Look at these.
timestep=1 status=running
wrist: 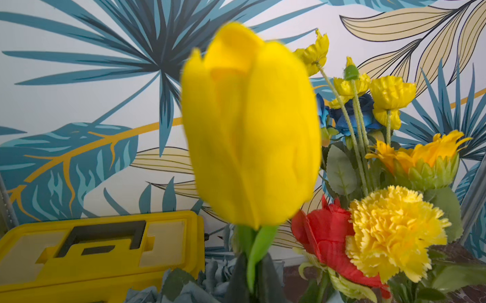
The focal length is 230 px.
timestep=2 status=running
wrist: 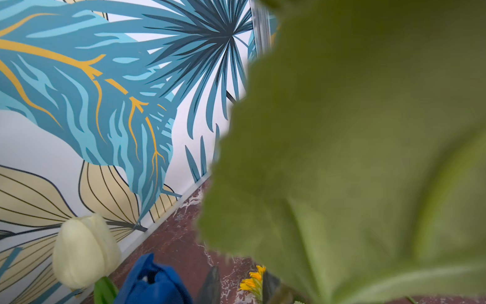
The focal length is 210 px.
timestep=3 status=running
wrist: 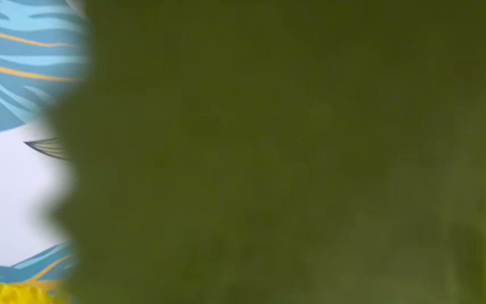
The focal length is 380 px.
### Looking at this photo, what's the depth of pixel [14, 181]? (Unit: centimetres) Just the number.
48.7

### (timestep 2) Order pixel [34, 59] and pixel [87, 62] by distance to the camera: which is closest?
pixel [34, 59]

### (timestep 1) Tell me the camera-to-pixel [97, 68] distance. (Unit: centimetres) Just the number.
39.1

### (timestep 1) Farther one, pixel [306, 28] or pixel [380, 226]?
pixel [306, 28]

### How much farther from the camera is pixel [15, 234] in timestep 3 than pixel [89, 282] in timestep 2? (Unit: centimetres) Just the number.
34.9

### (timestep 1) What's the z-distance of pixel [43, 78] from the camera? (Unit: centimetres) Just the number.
38.2

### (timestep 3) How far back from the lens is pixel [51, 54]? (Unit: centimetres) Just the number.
51.3

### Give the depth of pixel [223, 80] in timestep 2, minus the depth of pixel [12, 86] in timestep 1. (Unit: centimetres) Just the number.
20.5

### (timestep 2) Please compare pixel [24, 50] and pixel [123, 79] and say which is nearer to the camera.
pixel [24, 50]

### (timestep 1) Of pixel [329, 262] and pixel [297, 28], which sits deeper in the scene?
pixel [297, 28]

